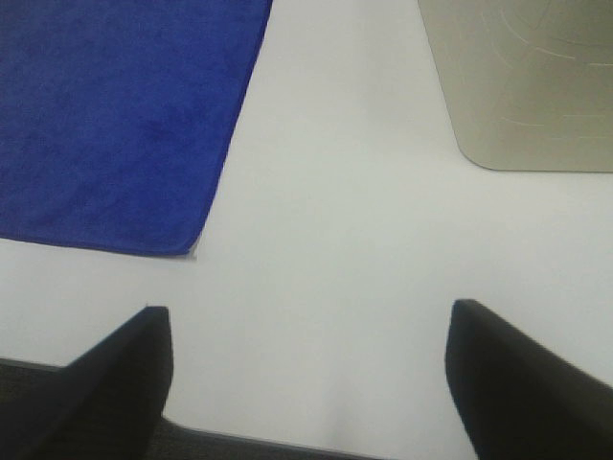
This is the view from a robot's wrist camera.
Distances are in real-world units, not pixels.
> Measure how far the spot at pixel (287, 179) and the spot at pixel (22, 35) are from each other.
31.7 centimetres
> Along the camera's depth axis, how much farther is the spot at pixel (406, 63) than the spot at pixel (80, 196)?
11.7 centimetres
> I need to know: is the spot at pixel (481, 84) over 67 centimetres from the camera?
Nope
